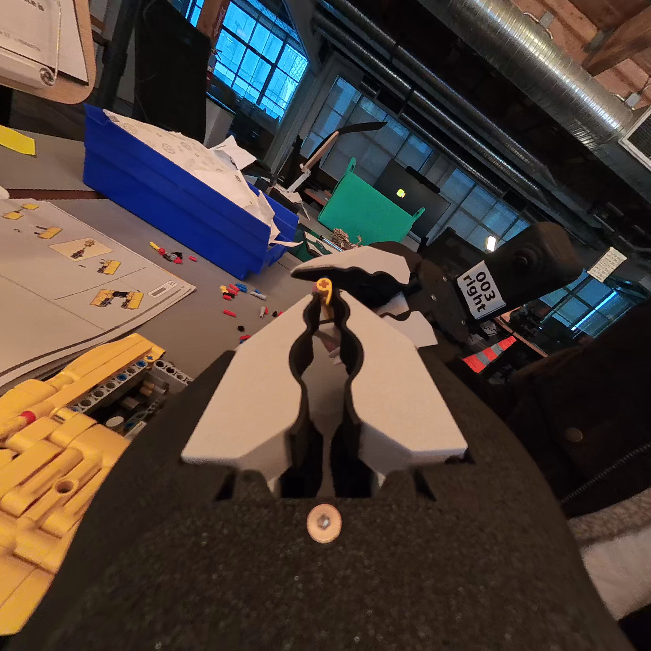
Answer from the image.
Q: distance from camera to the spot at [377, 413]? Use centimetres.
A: It's 7.4 centimetres away.
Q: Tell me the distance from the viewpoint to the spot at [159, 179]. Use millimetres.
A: 405 millimetres from the camera.
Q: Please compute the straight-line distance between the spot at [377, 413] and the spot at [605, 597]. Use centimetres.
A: Around 30.3 centimetres.
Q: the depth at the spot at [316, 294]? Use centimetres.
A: About 12.8 centimetres.
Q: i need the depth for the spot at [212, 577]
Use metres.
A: Around 0.045 metres.
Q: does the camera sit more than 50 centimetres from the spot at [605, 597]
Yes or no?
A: no
